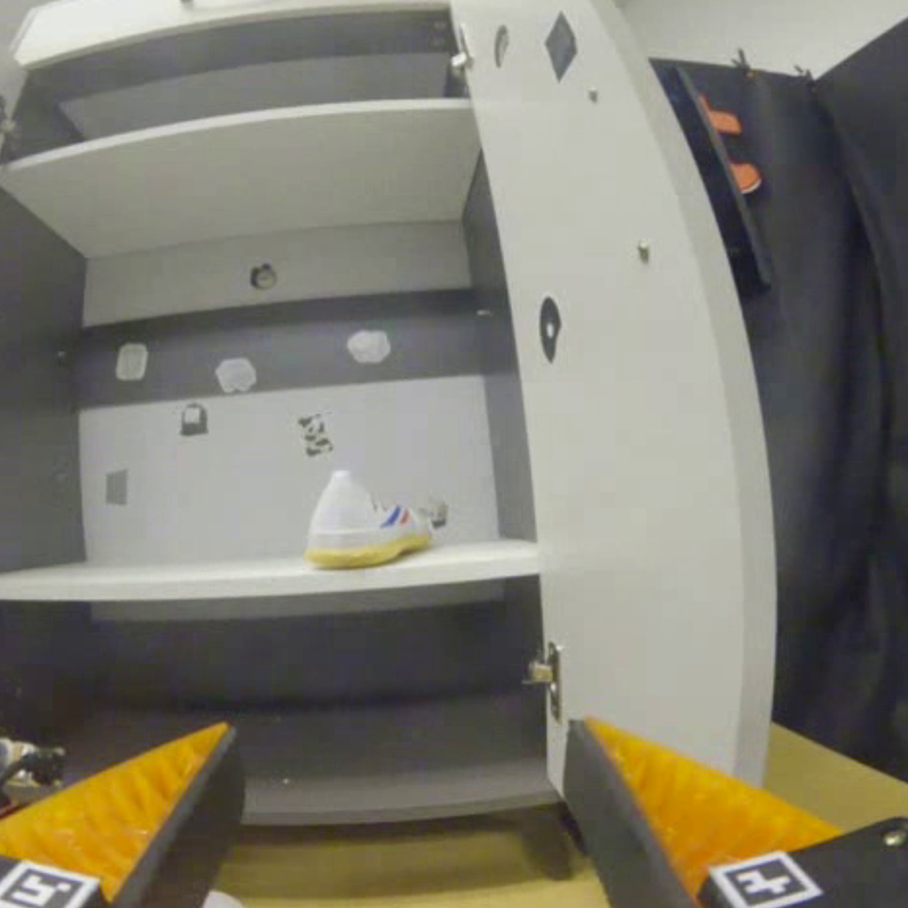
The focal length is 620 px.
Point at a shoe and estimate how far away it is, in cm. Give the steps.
Pixel: (366, 536)
Edge pixels: (314, 510), (401, 553)
Size in the image = √((401 - 314)² + (553 - 510)²) = 97 px
True size ≈ 7.3 cm
Depth = focal length × true size / size in the image = 620 × 7.3 / 97 = 46.7 cm
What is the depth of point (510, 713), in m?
0.527
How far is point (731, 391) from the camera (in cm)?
18.5
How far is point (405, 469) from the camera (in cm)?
74.6
